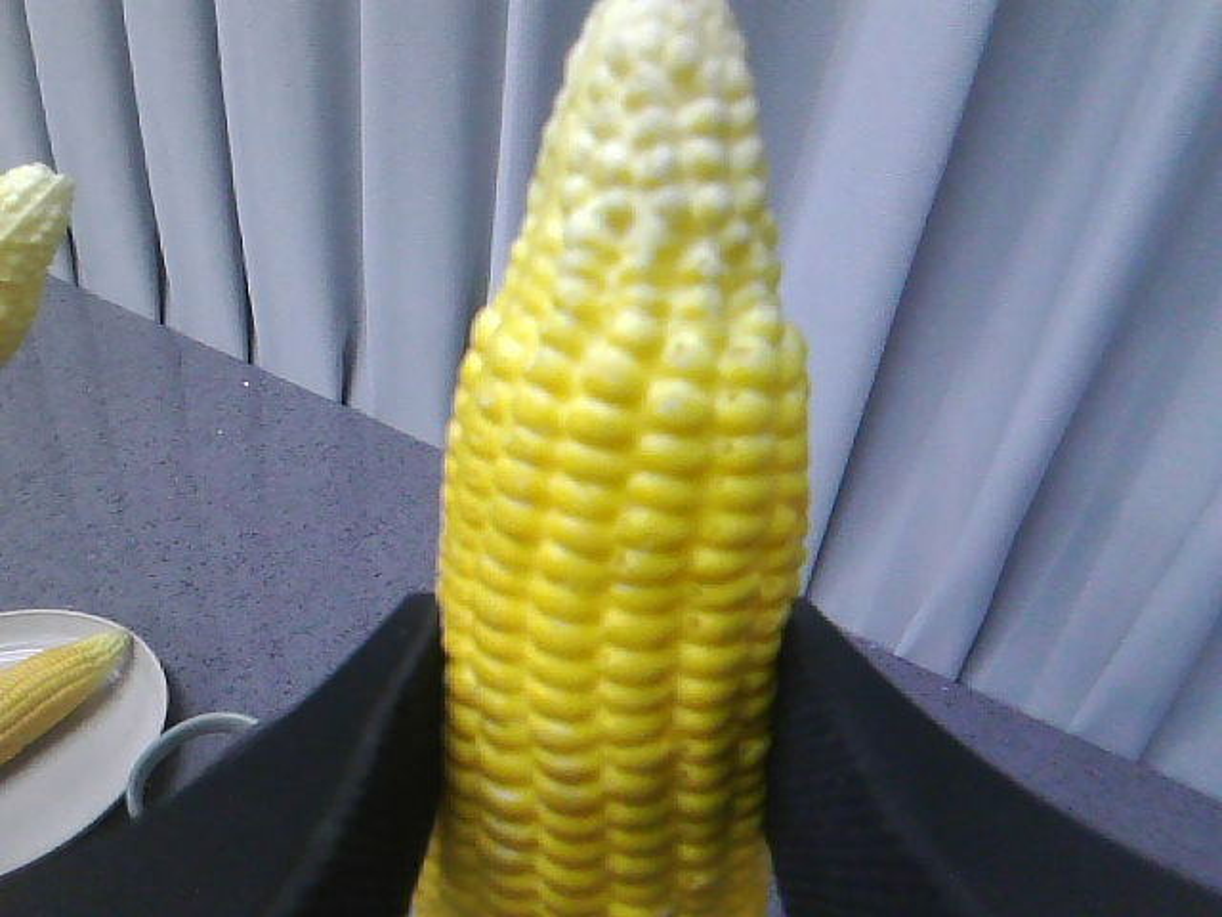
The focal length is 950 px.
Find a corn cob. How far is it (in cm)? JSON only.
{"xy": [625, 453], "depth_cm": 9.0}
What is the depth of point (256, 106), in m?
0.770
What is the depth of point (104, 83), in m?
0.898
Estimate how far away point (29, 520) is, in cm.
73.6
